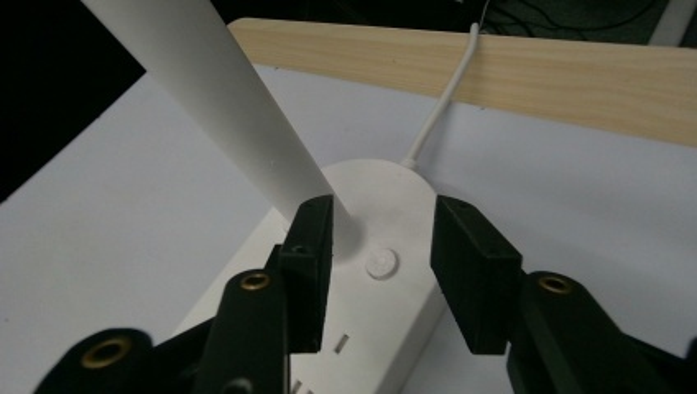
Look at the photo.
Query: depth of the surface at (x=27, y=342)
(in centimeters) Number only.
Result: 25.0
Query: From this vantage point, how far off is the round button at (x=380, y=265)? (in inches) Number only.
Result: 5.9
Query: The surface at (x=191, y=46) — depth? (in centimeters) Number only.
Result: 8.3
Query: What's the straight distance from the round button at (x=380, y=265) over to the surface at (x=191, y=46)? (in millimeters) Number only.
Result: 105
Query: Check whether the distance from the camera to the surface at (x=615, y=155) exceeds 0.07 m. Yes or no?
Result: Yes
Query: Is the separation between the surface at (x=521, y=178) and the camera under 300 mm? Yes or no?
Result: Yes
